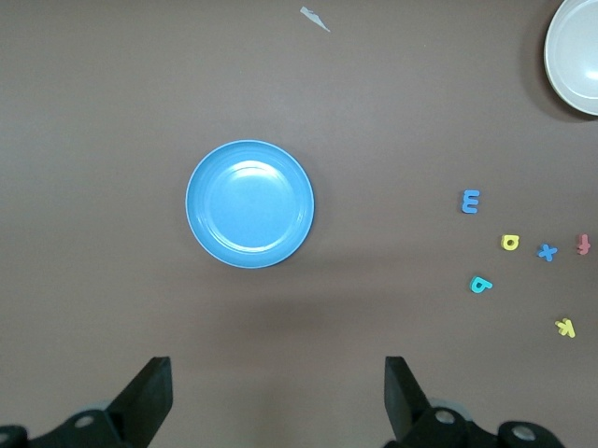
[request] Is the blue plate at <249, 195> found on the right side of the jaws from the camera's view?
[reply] nope
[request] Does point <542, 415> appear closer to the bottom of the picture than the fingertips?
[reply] Yep.
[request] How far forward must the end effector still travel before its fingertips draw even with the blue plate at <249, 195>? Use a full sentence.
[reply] Looking down the gripper's axis, the fingertips are behind the blue plate at <249, 195> by 416 mm.
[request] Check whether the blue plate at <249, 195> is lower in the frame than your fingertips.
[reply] Nope.
